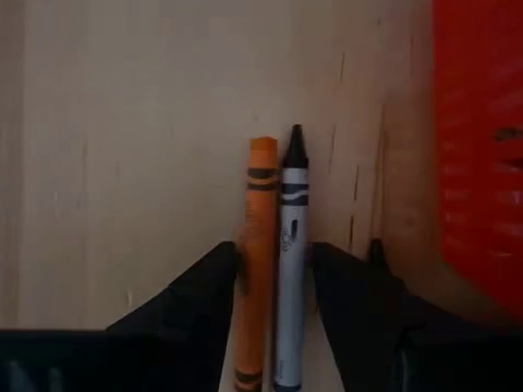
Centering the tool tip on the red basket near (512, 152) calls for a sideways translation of 48 mm to the right.
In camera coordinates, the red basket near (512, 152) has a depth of 76 mm.
